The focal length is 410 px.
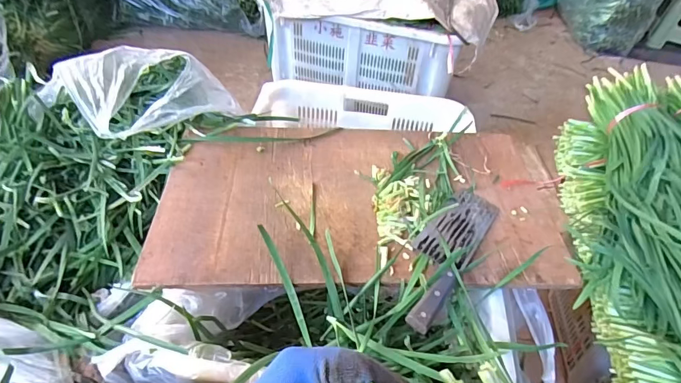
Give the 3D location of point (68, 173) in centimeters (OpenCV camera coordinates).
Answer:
(-48.1, -3.1, 73.2)

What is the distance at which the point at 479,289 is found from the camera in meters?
0.606

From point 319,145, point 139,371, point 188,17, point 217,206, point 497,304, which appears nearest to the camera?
point 139,371

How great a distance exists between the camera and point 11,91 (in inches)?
30.05

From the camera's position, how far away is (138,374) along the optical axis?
51.2 centimetres

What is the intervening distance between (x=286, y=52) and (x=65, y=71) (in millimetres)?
813

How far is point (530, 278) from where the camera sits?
60.8 cm

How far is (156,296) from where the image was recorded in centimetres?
54.7

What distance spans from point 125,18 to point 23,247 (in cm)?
167.0

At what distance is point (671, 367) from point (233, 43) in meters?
1.922

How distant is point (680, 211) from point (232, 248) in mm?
587

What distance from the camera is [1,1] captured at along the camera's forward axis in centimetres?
140.8

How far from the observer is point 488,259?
0.622 metres

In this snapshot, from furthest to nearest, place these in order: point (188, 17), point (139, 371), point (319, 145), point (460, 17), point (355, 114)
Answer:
point (188, 17) > point (460, 17) > point (355, 114) > point (319, 145) > point (139, 371)

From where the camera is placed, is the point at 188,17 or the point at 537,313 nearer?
the point at 537,313

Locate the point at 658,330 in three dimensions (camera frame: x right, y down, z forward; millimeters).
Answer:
(381, 167, 496)

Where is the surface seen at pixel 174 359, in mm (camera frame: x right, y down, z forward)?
(-200, 203, 499)

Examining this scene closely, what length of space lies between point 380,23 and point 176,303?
991mm

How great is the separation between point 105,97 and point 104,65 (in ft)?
0.273

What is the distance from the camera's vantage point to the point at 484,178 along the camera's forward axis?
75.1cm

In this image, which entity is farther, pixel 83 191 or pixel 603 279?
pixel 83 191

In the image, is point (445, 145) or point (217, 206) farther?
point (445, 145)

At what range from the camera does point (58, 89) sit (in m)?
0.756
